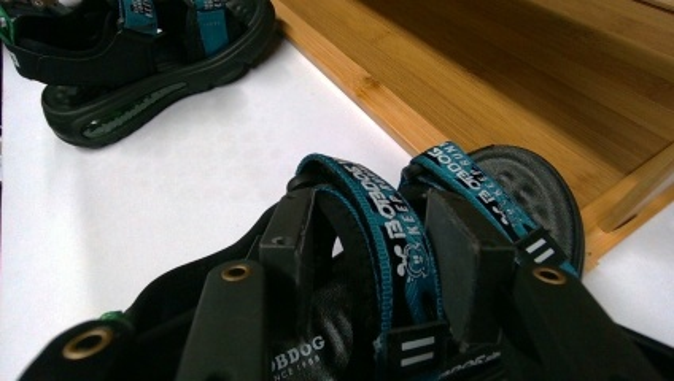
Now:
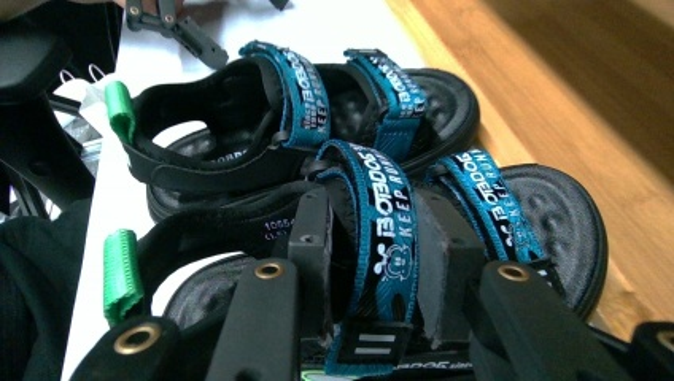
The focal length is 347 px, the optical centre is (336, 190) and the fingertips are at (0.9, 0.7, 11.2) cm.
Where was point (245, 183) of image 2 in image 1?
[112, 73]
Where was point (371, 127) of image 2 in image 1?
[194, 22]
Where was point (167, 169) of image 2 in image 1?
[47, 59]
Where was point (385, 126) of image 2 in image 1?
[201, 18]
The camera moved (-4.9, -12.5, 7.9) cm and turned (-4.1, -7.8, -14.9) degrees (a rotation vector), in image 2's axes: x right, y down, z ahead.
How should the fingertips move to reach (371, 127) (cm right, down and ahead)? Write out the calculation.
Same point in image 1: (194, 22)
Lens distortion: small
Corrected for the turn = (194, 22) rotated by (4.1, 7.8, 14.9) degrees = (292, -28)
Parallax in y = -28 - 127 = -155 px
Pixels from centre = -28 - 190 = -218 px
Depth = (focal length * move down - pixels from centre * move ahead) / parallax = (347 * (-12.5) - (-218) * 7.9) / (-155) = (-4337.5 - (-1722.2)) / (-155) = -2615.3 / (-155) = 16.9 cm
Right of the camera = (x - centre x) * depth / focal length = (371 - 336) * 16.9 / 347 = 1.7 cm
Down from the camera = (y - centre y) * depth / focal length = (127 - 190) * 16.9 / 347 = -3.1 cm
Offset = (right, down, depth) - fingertips = (1.7, -3.1, 16.9) - (0.9, 0.7, 11.2) = (0.8, -3.8, 5.7) cm
Between the fingers? no
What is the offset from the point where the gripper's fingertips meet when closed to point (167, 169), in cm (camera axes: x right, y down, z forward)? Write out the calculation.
Same point in image 1: (47, 59)
Lens distortion: small
Corrected for the turn = (47, 59) rotated by (4.1, 7.8, 14.9) degrees = (153, -18)
Parallax in y = -18 - 169 = -187 px
Pixels from centre = -18 - 190 = -208 px
Depth = (focal length * move down - pixels from centre * move ahead) / parallax = (347 * (-12.5) - (-208) * 7.9) / (-187) = (-4337.5 - (-1643.2)) / (-187) = -2694.3 / (-187) = 14.4 cm
Right of the camera = (x - centre x) * depth / focal length = (167 - 336) * 14.4 / 347 = -7.0 cm
Down from the camera = (y - centre y) * depth / focal length = (169 - 190) * 14.4 / 347 = -0.9 cm
Offset = (right, down, depth) - fingertips = (-7.0, -0.9, 14.4) - (0.9, 0.7, 11.2) = (-7.9, -1.6, 3.2) cm
Between the fingers? no
